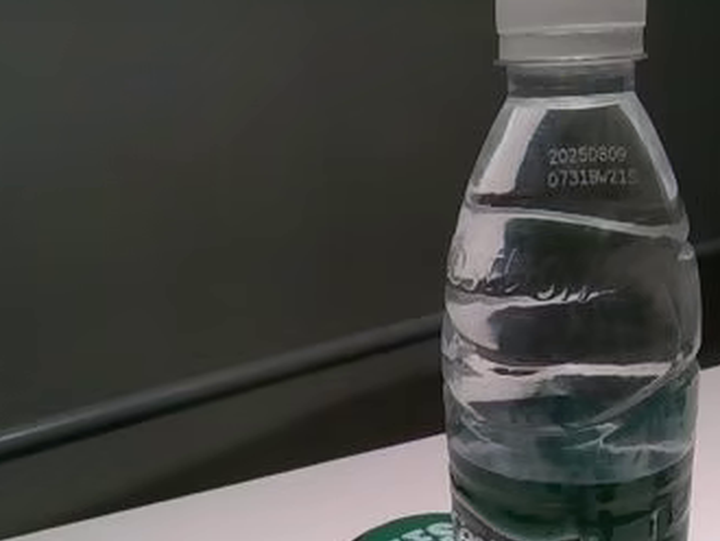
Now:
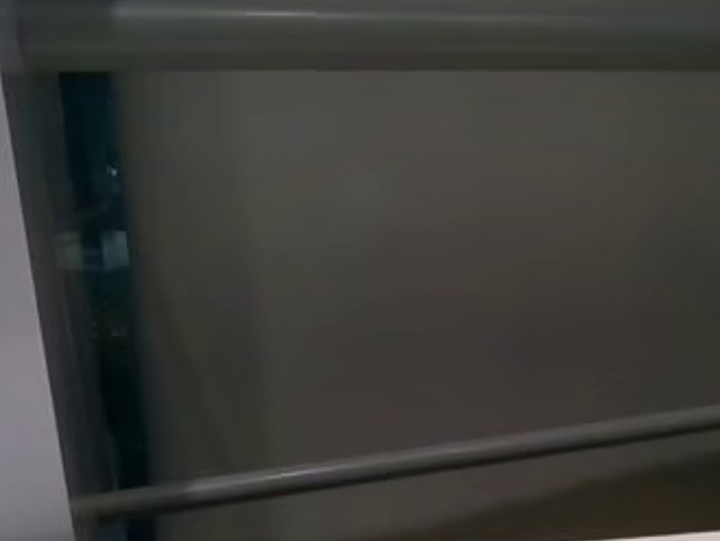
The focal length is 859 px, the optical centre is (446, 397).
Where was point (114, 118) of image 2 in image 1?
out of view
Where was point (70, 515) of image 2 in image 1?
out of view
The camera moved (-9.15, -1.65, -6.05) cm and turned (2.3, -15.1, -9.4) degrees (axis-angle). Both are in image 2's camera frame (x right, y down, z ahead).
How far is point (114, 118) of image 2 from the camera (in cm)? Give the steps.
Match in image 1: out of view, so can't triangulate
Estimated depth ~ 59.8 cm
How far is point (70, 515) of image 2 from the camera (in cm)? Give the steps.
Match in image 1: out of view, so can't triangulate
Estimated depth ~ 58.5 cm
